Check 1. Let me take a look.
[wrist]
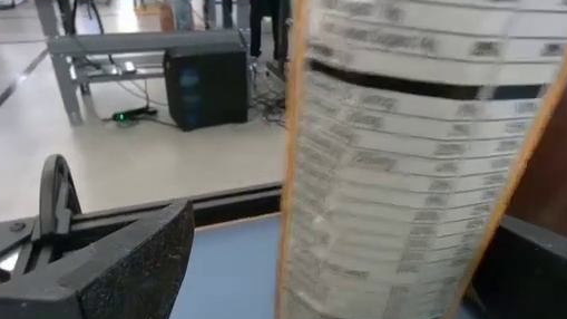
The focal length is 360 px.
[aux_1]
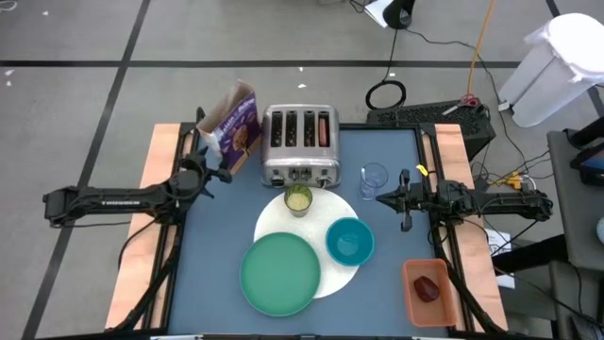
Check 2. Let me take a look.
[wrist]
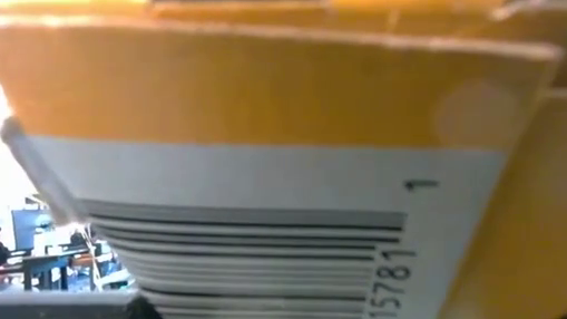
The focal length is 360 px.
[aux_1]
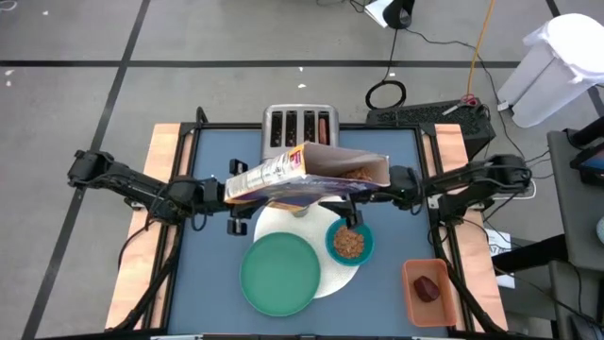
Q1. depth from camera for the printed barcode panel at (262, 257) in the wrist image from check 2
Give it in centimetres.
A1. 5 centimeters.

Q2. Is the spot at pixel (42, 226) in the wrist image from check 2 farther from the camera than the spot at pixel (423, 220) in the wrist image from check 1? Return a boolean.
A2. True

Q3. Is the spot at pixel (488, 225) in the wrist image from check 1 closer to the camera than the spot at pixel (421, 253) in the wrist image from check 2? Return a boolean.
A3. False

